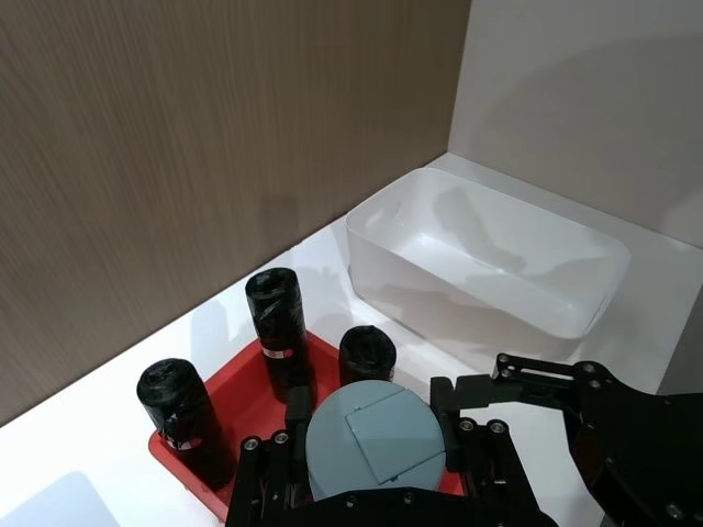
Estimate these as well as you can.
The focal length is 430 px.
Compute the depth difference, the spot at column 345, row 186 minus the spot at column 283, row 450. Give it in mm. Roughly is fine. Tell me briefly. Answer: 539 mm, approximately.
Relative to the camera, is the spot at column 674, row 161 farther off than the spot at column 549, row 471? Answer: Yes.
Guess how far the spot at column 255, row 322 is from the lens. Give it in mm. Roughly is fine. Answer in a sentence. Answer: I'd say 375 mm.
